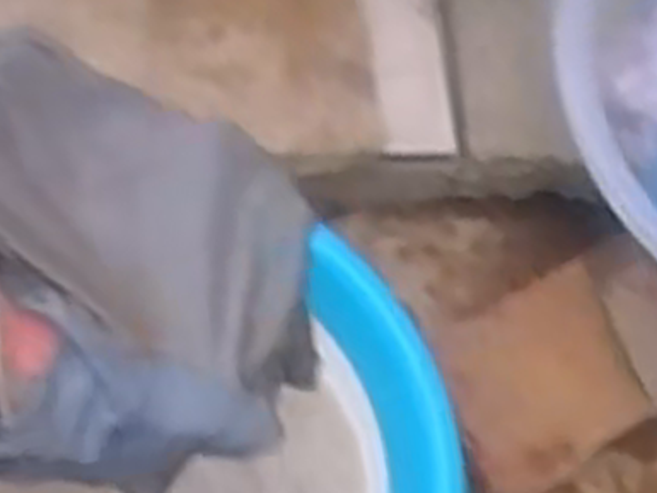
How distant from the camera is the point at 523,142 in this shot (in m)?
0.84

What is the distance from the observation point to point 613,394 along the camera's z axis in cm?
84.9

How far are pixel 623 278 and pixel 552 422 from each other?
0.308ft

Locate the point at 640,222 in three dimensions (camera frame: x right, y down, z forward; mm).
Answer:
(160, -12, 746)

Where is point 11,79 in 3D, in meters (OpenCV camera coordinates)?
(-0.109, -0.058, 0.456)

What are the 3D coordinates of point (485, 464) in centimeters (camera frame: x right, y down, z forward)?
(8.9, 12.7, 80.7)

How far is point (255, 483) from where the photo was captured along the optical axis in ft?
2.42

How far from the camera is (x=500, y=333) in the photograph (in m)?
0.85

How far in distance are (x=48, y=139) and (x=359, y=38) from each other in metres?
0.41

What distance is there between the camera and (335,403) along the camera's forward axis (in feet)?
2.40

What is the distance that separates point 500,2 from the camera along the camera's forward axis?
2.905 feet

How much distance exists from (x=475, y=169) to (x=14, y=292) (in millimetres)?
453

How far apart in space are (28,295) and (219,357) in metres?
0.07

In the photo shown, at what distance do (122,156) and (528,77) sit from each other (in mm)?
431

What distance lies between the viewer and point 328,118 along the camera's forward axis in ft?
2.70

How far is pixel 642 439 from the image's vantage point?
35.48 inches

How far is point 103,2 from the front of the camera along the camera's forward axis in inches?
32.38

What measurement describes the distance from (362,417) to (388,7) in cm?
26.8
